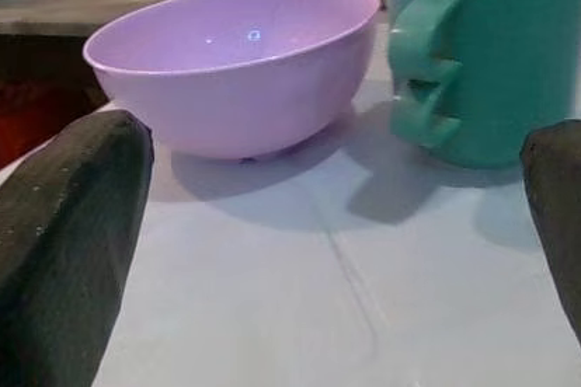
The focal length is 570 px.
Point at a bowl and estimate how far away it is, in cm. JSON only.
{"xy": [236, 72], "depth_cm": 21.5}
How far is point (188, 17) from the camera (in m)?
0.328
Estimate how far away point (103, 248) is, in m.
0.077
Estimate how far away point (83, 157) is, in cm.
7.7
